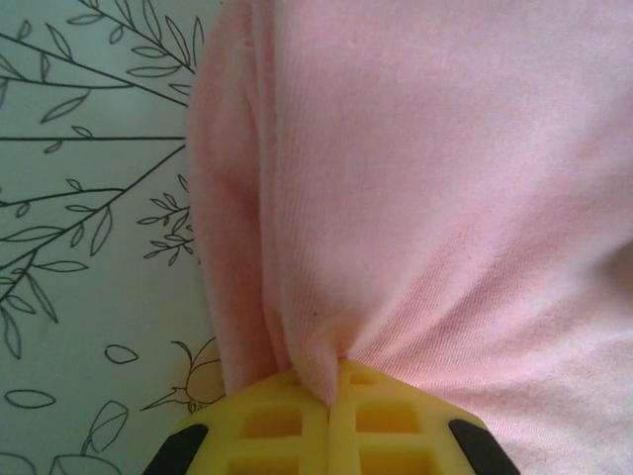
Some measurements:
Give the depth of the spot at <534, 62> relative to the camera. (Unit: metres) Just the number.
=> 0.096
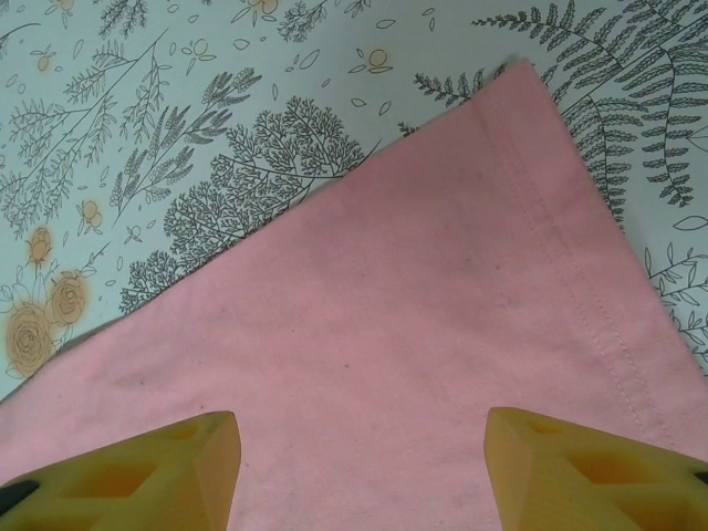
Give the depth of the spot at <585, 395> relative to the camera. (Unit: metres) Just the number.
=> 0.149
